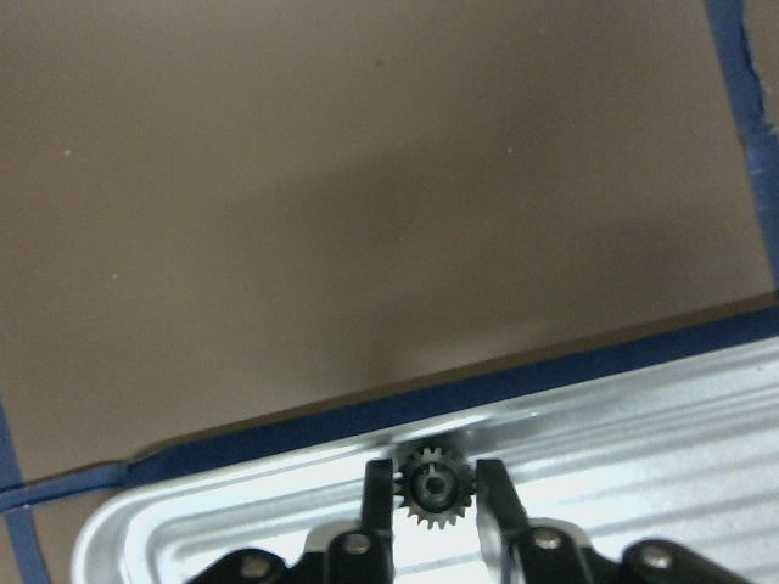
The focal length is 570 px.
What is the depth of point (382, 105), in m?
0.16
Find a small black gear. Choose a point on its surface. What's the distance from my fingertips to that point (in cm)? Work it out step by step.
Where the fingertips would meet: at (433, 495), depth ~ 16.0 cm
Small black gear: at (436, 479), depth ~ 15.5 cm
Ahead = object depth - fingertip depth = 15.5 - 16.0 = -0.5 cm
Right of the fingertips ~ 0.0 cm
Down from the fingertips ~ -0.6 cm
Distance = sqrt(ahead**2 + right**2 + down**2) = sqrt((-0.5)**2 + 0.0**2 + (-0.6)**2) = 0.8 cm
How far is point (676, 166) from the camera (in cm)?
15.5
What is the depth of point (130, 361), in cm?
17.6
